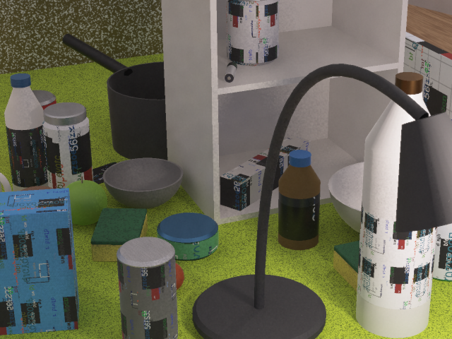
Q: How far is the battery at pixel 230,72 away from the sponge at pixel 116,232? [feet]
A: I get 0.9 feet.
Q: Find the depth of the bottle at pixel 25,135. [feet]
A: 4.7 feet from the camera.
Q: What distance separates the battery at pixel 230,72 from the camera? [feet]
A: 4.3 feet or so.
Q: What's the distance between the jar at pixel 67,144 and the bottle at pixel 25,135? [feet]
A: Around 0.3 feet, point to point.
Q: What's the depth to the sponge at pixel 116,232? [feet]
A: 4.3 feet or so.
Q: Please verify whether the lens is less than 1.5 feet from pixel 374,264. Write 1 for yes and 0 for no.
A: 0
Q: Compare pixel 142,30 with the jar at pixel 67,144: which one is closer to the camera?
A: The jar at pixel 67,144, it seems.
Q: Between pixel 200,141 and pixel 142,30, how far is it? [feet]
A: Around 2.6 feet, point to point.
